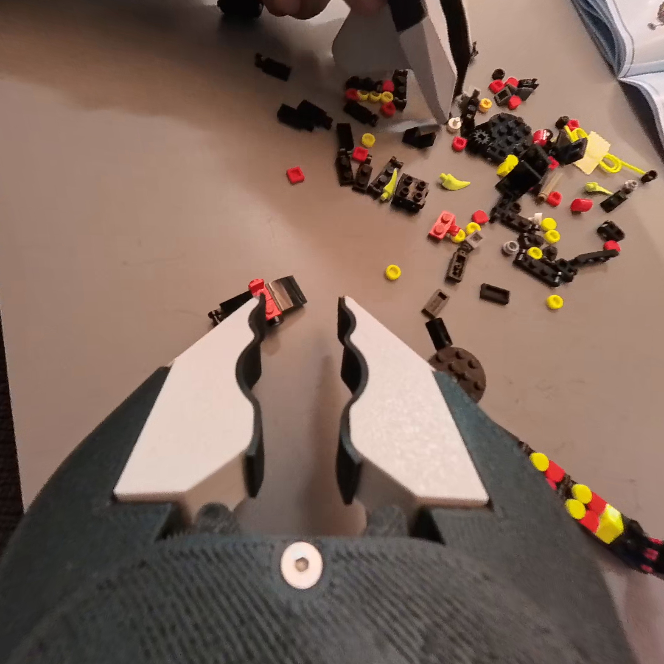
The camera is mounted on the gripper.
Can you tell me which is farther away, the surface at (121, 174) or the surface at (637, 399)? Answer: The surface at (637, 399), it's more distant.
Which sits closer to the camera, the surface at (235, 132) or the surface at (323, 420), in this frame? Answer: The surface at (323, 420) is in front.
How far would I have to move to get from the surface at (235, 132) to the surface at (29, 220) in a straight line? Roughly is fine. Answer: That's roughly 12 cm.
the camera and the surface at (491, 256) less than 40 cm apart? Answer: yes
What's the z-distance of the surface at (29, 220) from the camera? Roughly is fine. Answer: About 16 cm from the camera.
